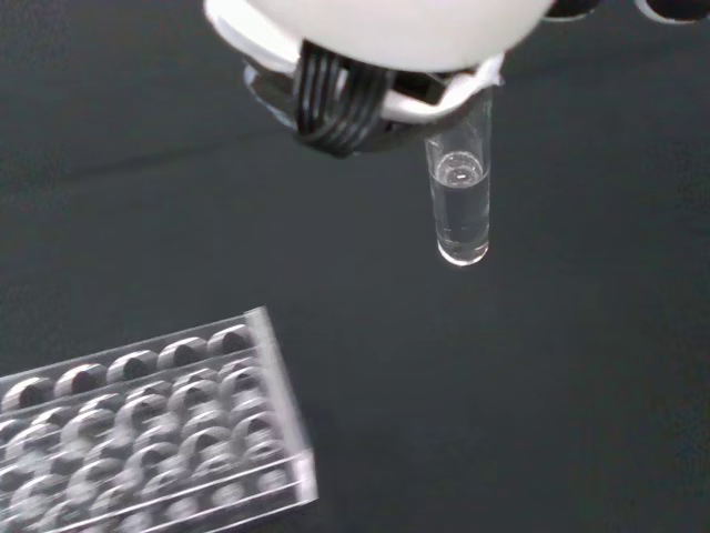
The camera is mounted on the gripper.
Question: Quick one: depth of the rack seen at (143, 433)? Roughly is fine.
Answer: 37 cm.

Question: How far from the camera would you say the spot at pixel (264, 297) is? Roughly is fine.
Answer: It's roughly 44 cm from the lens.

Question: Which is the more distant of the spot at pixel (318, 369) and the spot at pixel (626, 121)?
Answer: The spot at pixel (626, 121) is deeper.

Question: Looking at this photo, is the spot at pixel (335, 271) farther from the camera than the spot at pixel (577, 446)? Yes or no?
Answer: yes

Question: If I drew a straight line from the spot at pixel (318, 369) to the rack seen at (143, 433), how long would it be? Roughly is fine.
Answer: Roughly 10 cm in a straight line.

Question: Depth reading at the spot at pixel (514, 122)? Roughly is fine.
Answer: I'd say 54 cm.

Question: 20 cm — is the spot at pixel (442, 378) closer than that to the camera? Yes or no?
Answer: no

